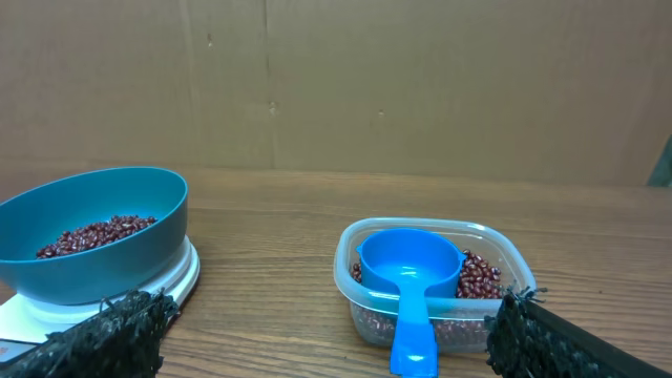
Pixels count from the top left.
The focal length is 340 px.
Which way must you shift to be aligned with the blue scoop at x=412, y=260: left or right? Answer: right
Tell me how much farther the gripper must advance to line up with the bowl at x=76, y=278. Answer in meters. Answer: 0.13 meters
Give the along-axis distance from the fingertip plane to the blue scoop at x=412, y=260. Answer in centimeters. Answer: 20 centimeters
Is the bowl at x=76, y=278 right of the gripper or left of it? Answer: left
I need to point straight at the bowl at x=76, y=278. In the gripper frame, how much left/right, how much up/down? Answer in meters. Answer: 0.20 meters left, then 0.10 meters down
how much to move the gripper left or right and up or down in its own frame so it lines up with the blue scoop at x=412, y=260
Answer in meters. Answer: 0.08 meters right, then 0.13 meters down
